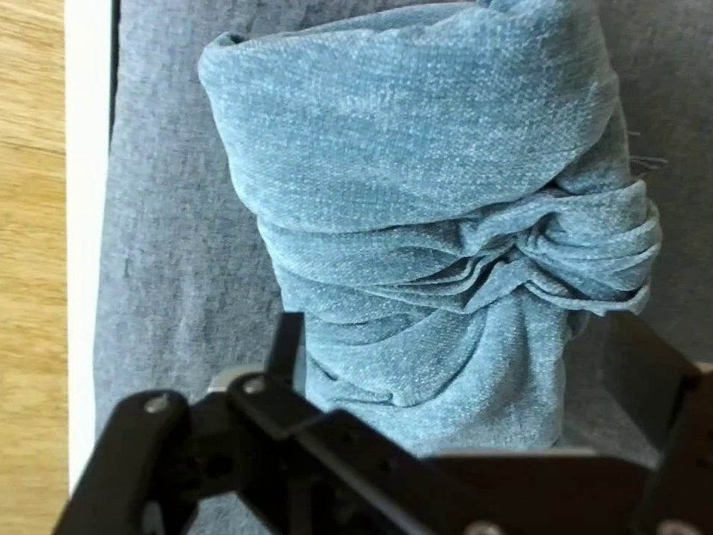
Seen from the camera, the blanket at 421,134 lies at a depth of 31.5cm.
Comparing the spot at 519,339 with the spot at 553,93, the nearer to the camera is the spot at 553,93.
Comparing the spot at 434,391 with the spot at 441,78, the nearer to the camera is the spot at 441,78.
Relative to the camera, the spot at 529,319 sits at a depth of 39.8cm.
